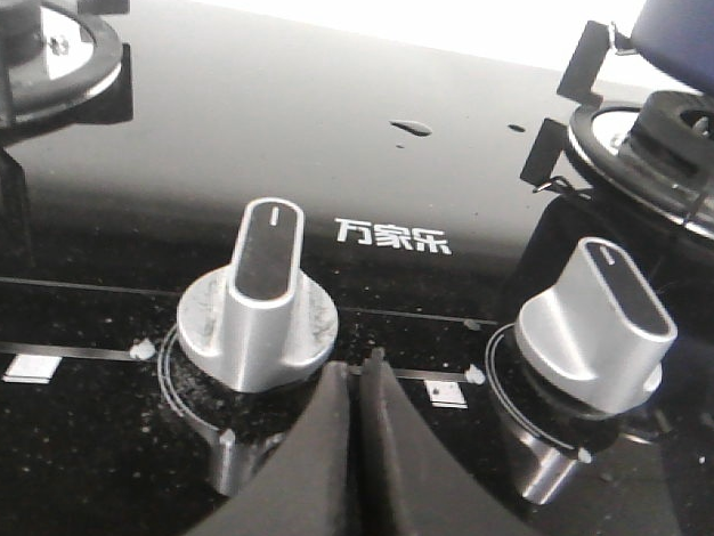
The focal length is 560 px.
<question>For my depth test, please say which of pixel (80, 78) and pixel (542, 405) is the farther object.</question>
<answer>Pixel (80, 78)</answer>
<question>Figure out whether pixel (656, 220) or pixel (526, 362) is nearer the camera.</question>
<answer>Pixel (526, 362)</answer>
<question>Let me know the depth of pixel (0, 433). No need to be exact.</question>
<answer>14 cm</answer>
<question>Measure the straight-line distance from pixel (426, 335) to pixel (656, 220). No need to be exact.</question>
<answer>17 cm</answer>
